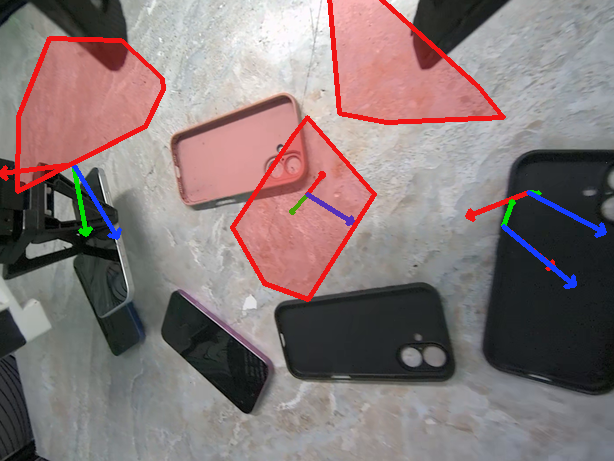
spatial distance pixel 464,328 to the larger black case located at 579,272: 8.0 cm
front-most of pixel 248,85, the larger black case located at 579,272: the larger black case located at 579,272
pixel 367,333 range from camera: 27.5 cm
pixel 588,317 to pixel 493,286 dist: 5.5 cm
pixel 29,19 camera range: 36.2 cm
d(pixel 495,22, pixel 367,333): 23.6 cm
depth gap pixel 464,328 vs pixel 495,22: 3.9 cm
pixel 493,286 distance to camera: 23.8 cm
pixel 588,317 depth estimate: 22.3 cm
